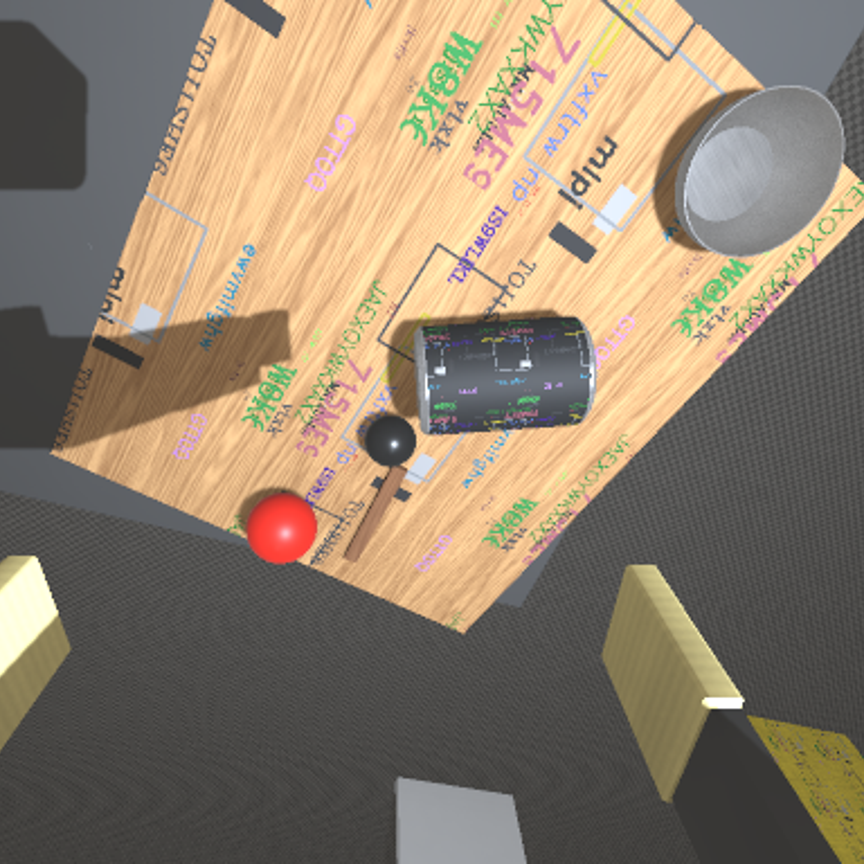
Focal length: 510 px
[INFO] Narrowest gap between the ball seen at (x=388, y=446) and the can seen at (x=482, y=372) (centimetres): 1.2 centimeters
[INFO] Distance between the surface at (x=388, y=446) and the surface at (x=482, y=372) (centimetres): 9.5 centimeters
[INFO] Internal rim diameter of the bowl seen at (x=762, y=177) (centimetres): 8.7 centimeters
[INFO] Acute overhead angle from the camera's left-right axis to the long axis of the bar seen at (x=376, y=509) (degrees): 63°
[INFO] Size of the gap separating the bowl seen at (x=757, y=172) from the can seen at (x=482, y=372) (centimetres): 8.0 centimeters
